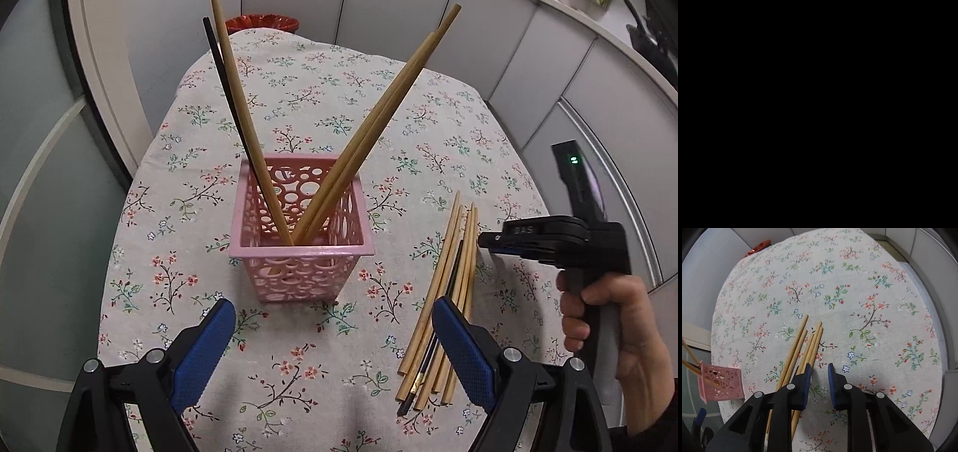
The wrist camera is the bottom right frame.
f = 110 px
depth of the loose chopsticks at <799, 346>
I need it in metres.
0.150 metres
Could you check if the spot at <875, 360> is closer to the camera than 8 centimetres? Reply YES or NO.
NO
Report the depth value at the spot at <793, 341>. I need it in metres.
0.154 metres
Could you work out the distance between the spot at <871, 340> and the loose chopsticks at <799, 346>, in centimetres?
9.8 centimetres
